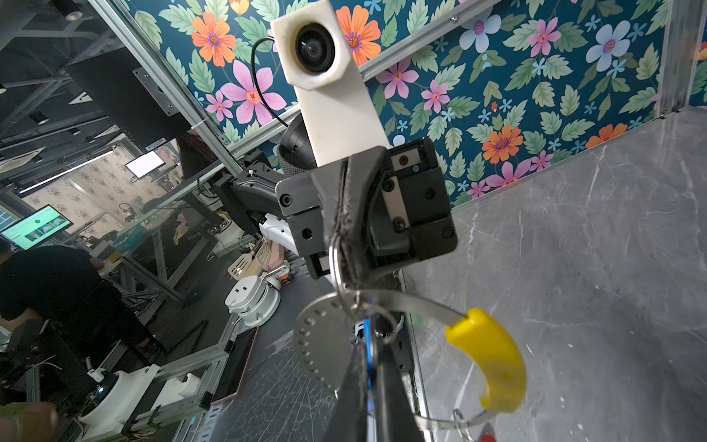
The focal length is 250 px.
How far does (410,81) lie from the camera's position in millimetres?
583

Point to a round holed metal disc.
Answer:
(317, 344)

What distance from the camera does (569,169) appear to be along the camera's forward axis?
587mm

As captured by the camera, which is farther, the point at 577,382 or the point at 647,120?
the point at 647,120

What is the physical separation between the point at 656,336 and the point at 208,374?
0.879 m

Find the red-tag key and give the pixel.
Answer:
[488, 437]

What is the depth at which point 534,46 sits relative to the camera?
55.3 cm

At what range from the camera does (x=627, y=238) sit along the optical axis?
1.373 feet

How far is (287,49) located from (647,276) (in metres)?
0.539

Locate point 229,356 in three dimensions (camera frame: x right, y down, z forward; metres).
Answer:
(-0.368, 0.350, 0.645)

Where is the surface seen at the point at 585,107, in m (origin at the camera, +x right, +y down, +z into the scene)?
(0.536, -0.248, 0.621)

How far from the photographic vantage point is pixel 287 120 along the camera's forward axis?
1.937 ft

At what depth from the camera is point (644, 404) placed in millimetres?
282

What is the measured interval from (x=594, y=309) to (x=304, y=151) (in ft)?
1.501

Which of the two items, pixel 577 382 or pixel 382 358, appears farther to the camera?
pixel 577 382

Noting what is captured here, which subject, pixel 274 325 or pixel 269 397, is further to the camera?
pixel 274 325

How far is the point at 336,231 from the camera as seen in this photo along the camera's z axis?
0.084 metres

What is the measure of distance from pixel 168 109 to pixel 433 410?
2.906ft

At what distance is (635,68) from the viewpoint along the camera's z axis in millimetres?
577
